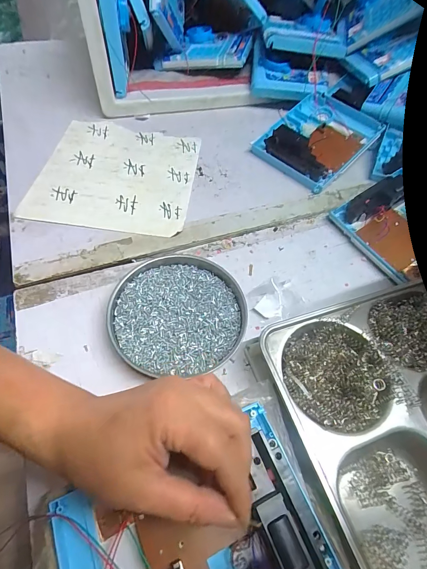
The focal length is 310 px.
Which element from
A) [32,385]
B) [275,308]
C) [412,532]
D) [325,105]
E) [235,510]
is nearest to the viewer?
[235,510]

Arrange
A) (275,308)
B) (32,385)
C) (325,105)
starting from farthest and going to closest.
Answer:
(325,105) > (275,308) > (32,385)

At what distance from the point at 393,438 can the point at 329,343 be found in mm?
91

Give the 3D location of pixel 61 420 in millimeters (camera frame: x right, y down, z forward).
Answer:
(-92, 83, 189)

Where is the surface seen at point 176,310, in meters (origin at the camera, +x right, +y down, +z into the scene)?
(-0.040, 0.028, 0.333)

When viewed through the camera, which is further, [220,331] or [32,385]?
[220,331]

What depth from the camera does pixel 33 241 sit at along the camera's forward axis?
366mm

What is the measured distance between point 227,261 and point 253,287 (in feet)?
0.153

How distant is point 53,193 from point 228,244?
241 mm

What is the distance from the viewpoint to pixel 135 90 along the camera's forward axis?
0.532m

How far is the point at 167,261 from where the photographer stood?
352mm

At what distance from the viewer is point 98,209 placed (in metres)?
0.402

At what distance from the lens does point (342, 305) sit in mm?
310

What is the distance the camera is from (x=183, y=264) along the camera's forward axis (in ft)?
1.167

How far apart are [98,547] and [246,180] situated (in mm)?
427

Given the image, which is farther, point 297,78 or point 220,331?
point 297,78

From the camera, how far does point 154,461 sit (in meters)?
0.176

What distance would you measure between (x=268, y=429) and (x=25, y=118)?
56.9 centimetres

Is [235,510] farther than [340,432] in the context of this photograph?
No

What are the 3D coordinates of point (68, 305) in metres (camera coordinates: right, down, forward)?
(-0.156, 0.023, 0.334)

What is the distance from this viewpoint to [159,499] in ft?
0.565

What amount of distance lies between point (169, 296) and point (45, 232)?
0.178m

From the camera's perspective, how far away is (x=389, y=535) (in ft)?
0.798
